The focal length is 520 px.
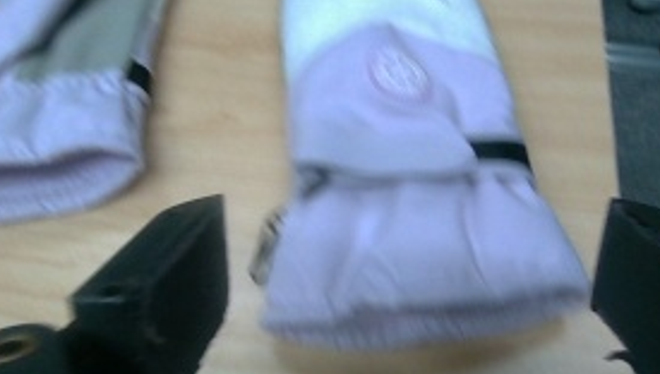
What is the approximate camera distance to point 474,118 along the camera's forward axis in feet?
0.72

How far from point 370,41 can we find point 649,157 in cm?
93.4

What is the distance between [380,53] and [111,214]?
14.3 cm

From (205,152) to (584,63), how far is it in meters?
0.20

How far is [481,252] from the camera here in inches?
6.88

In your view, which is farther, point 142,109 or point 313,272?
point 142,109

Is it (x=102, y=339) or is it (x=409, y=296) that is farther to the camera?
(x=409, y=296)

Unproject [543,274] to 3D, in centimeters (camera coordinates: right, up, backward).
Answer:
(7.0, -2.9, -16.7)

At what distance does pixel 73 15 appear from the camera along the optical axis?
30.0 cm

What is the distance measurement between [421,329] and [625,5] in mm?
1341

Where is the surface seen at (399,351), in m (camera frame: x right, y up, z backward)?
(0.026, -0.062, -0.192)

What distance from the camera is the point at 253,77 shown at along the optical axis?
295 millimetres

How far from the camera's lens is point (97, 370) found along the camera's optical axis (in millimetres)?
67

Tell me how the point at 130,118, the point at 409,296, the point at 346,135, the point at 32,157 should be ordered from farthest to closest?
the point at 130,118 → the point at 32,157 → the point at 346,135 → the point at 409,296

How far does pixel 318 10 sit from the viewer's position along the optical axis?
0.26 m

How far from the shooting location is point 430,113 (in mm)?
219

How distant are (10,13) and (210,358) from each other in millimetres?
215

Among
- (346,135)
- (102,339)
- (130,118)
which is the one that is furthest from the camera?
(130,118)

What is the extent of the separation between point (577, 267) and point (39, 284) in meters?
0.21

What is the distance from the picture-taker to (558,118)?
0.25 meters

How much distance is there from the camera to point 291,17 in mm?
272

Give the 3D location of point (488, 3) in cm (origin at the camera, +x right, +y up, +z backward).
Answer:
(9.7, 11.2, -31.6)

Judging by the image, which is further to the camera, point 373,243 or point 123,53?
point 123,53
